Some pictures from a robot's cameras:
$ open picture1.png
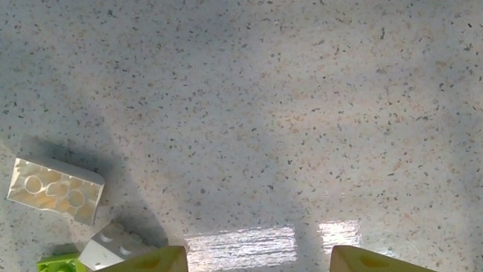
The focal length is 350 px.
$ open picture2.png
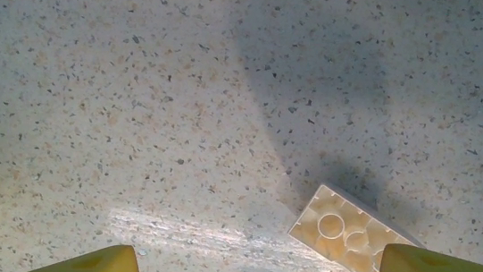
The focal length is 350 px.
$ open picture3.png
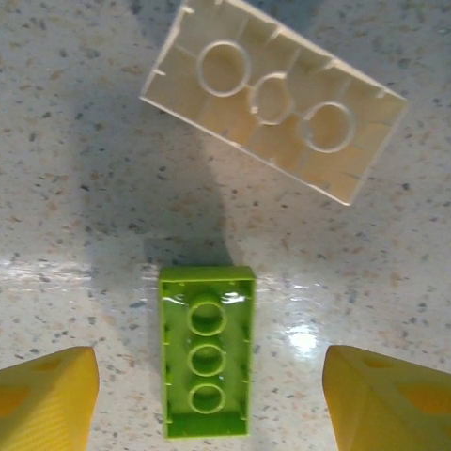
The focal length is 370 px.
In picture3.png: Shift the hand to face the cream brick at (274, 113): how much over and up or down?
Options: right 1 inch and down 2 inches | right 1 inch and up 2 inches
right 1 inch and up 2 inches
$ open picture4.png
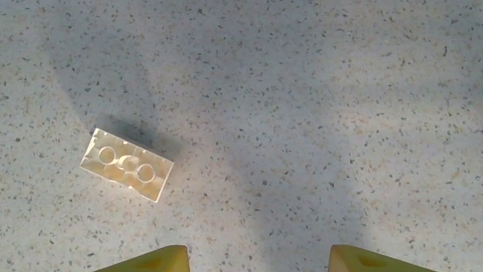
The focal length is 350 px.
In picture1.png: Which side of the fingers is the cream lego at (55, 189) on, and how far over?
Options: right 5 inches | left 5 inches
left 5 inches
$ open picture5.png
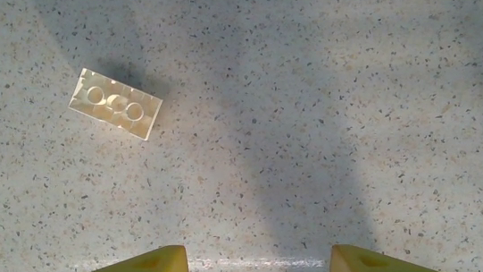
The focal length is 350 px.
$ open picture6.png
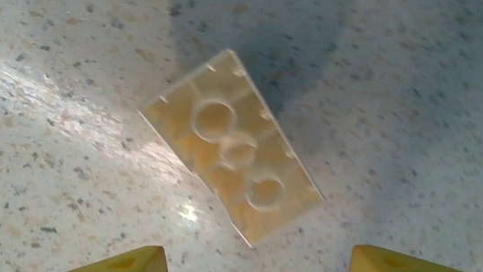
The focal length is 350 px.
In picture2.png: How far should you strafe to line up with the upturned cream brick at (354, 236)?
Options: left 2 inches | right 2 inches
right 2 inches
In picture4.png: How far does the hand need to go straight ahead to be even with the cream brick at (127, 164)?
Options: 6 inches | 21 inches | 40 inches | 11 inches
6 inches
